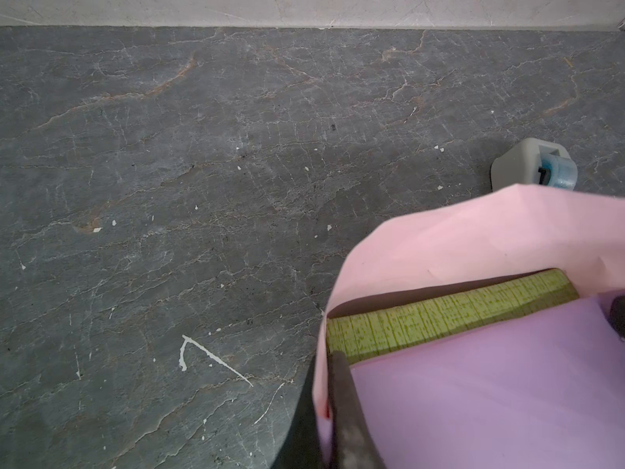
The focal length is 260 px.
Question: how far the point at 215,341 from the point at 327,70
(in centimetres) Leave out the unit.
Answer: 32.6

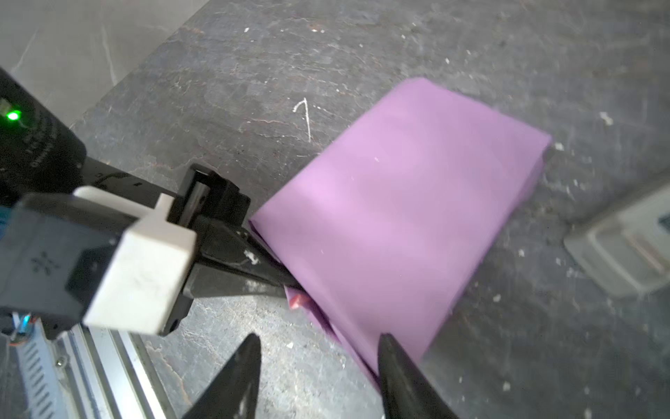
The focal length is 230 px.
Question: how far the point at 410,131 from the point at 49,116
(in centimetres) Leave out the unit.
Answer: 22.5

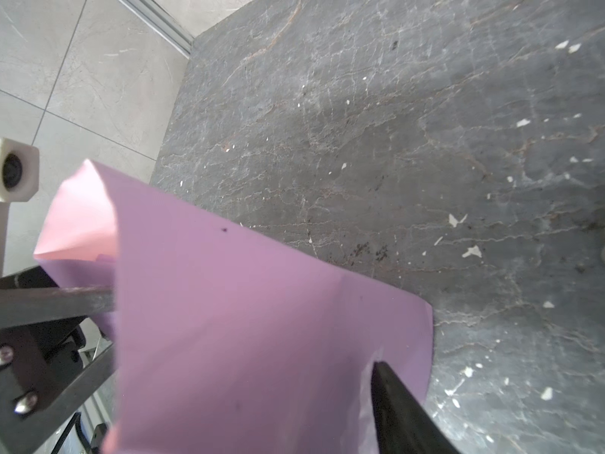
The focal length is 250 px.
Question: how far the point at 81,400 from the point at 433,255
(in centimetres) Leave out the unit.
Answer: 21.8

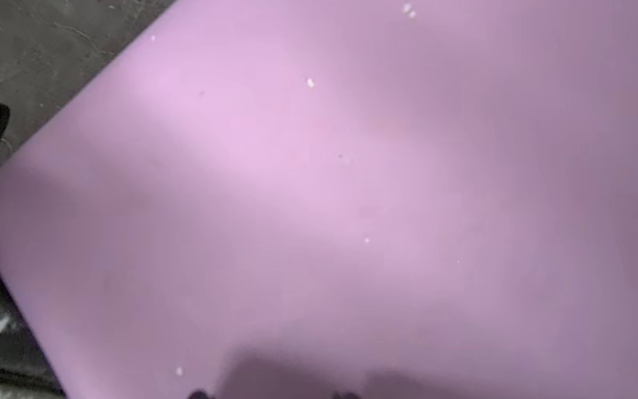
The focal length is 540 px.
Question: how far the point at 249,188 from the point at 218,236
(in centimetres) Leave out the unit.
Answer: 1.1

